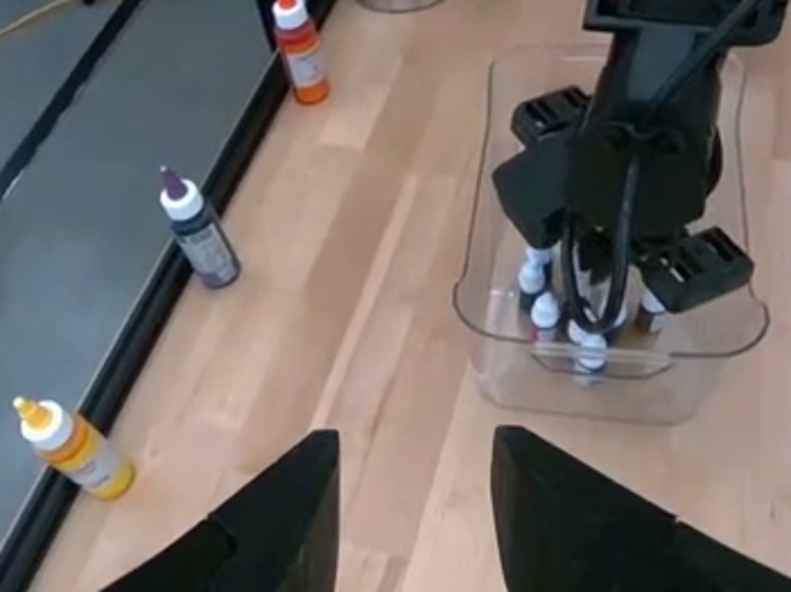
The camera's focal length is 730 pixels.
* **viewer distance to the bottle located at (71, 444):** 448 millimeters
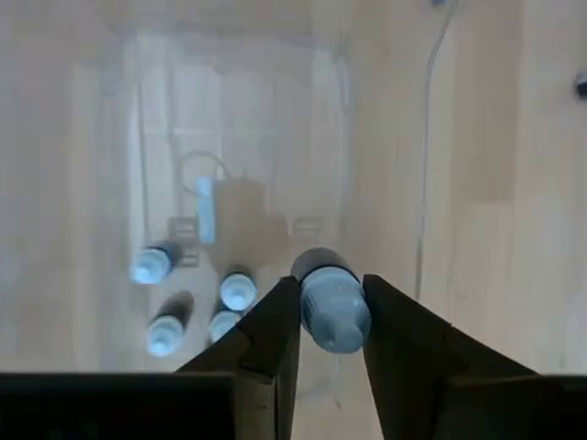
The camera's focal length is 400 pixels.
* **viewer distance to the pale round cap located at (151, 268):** 195 millimeters
